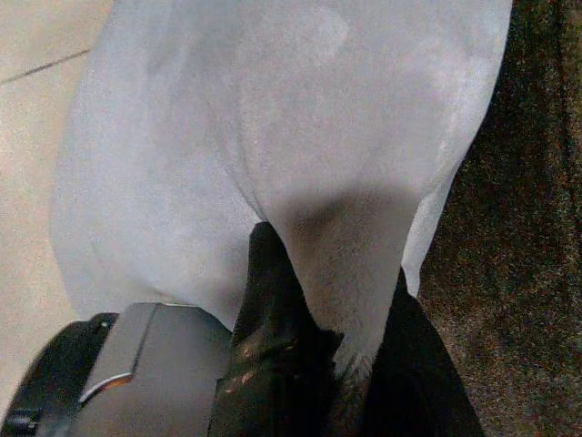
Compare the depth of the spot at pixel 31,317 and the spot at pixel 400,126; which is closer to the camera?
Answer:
spot at pixel 400,126
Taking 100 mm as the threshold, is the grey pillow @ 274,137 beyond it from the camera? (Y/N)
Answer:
N
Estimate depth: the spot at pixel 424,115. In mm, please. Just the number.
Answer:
70
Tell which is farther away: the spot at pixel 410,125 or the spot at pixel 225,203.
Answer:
spot at pixel 225,203
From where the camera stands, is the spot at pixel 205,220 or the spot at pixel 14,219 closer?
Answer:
spot at pixel 205,220
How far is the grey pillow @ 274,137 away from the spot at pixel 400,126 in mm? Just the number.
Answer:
24
